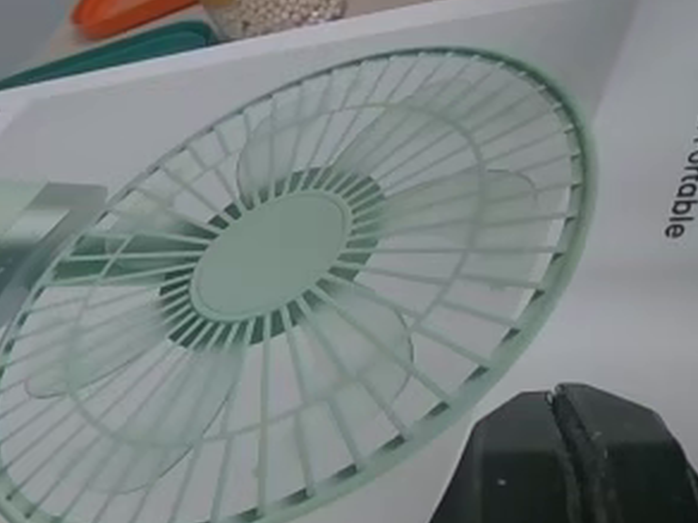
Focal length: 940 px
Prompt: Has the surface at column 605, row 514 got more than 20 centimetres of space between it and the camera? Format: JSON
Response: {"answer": false}

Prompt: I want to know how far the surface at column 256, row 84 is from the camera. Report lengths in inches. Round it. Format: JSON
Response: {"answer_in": 8}

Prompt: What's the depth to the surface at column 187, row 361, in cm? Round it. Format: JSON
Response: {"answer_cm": 15}

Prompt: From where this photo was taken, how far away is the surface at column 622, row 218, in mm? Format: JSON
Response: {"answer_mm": 129}

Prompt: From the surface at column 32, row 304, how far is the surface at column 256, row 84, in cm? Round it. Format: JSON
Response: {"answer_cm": 7}

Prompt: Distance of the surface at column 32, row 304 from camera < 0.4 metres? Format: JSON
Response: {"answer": true}

